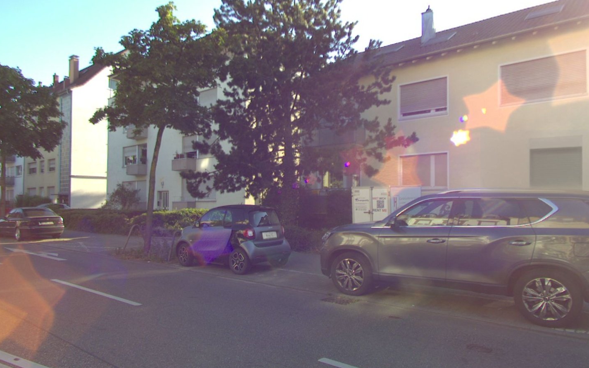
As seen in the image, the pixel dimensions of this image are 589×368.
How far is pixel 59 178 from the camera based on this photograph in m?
38.7

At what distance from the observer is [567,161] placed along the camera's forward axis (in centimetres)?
1556

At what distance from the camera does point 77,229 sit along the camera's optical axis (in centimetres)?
2173

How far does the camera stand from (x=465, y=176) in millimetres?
17428

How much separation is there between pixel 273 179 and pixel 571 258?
11111mm

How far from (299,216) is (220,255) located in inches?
381

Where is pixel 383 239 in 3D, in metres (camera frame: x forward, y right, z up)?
(6.96, 1.46, -0.90)

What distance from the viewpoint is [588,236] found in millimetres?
5504

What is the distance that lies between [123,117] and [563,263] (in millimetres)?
11590

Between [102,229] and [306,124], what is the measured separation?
11598 millimetres

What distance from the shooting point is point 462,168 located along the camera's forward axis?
17484 millimetres

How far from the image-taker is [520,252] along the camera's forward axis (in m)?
5.83

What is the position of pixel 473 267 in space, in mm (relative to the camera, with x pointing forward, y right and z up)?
(6237, 2592, -1182)

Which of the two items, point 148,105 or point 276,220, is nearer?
point 276,220

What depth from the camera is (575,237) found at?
5.54 meters

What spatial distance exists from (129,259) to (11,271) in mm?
3200

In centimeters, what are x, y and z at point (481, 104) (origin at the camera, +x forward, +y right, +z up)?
(1720, 736, 305)

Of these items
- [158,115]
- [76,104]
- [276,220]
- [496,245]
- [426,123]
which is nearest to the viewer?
[496,245]

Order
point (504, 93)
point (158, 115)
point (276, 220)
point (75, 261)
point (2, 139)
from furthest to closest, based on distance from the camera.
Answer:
point (2, 139) → point (504, 93) → point (158, 115) → point (75, 261) → point (276, 220)

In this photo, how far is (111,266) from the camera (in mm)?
10235

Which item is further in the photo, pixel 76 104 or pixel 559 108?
pixel 76 104

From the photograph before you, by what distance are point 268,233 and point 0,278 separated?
221 inches
